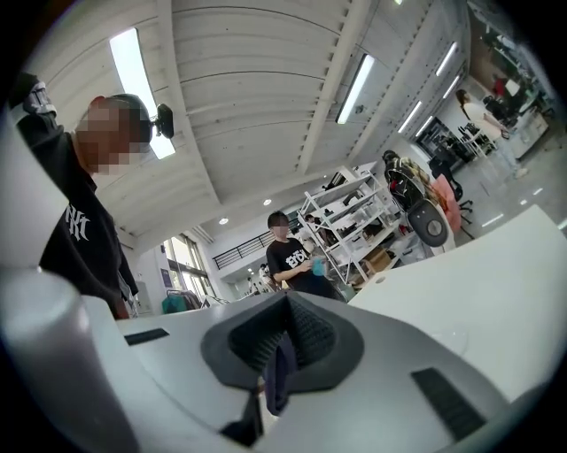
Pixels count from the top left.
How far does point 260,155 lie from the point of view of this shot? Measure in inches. Point 260,155 sits about 90 inches away.
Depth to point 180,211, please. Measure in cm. It's roughly 218 centimetres from the lens.
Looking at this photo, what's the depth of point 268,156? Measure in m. Looks like 2.41 metres.
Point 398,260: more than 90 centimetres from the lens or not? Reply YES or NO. YES
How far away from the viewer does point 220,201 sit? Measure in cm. That's 251 centimetres.
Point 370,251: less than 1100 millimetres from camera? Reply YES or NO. NO
